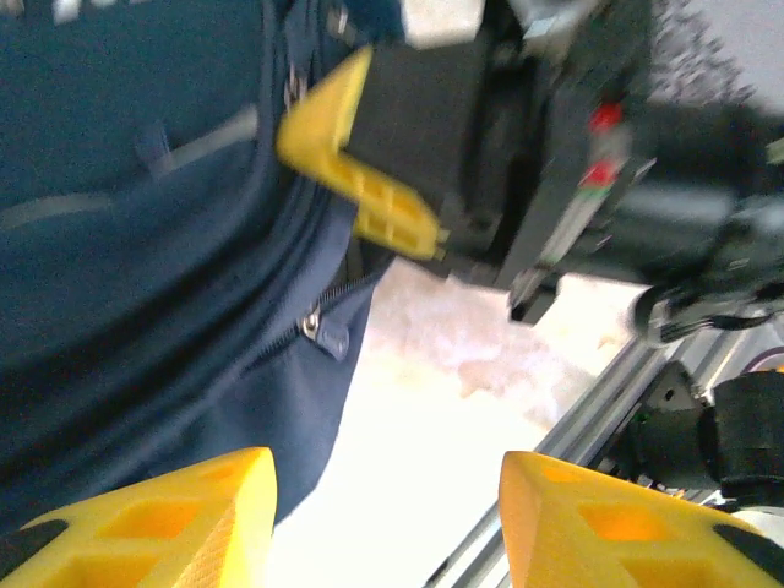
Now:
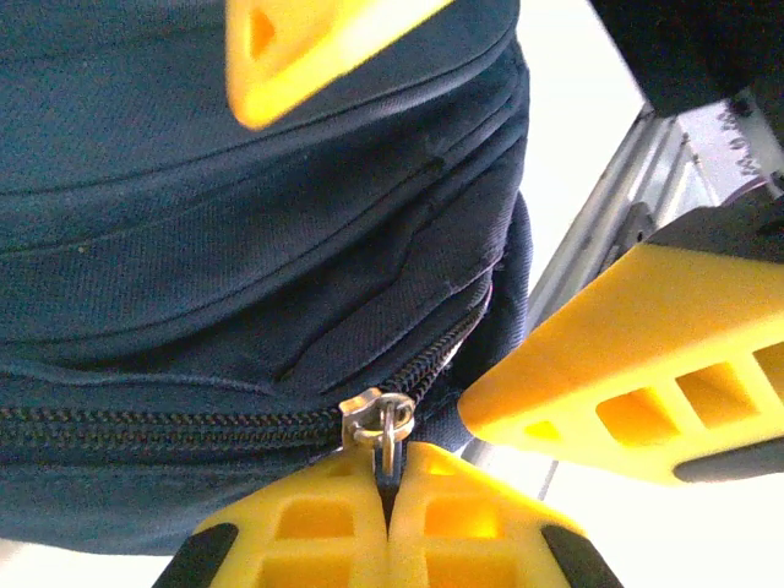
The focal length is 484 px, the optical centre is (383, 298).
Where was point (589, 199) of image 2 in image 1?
[615, 361]
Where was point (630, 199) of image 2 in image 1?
[667, 356]
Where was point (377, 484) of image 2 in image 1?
on the gripper
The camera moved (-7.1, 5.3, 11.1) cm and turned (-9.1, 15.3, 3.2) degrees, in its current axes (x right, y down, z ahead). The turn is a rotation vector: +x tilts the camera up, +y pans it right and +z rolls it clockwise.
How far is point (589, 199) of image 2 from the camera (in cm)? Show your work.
Match in image 1: (615, 361)
Lens distortion: small
Corrected for the turn = (615, 361) rotated by (9.1, -15.3, -3.2) degrees = (471, 273)
Disparity in x = 471 - 589 = -118 px
Pixels from centre = 471 - 383 = 88 px
Depth = (focal length · move right - pixels from centre · move ahead) / disparity = (484 · (-7.1) - 88 · 11.1) / (-118) = (-3436.4 - 976.8) / (-118) = -4413.2 / (-118) = 37.4 cm
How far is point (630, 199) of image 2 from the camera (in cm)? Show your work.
Match in image 1: (667, 356)
Lens distortion: small
Corrected for the turn = (667, 356) rotated by (9.1, -15.3, -3.2) degrees = (513, 266)
Disparity in x = 513 - 630 = -117 px
Pixels from centre = 513 - 383 = 130 px
Depth = (focal length · move right - pixels from centre · move ahead) / disparity = (484 · (-7.1) - 130 · 11.1) / (-117) = (-3436.4 - 1443) / (-117) = -4879.4 / (-117) = 41.7 cm
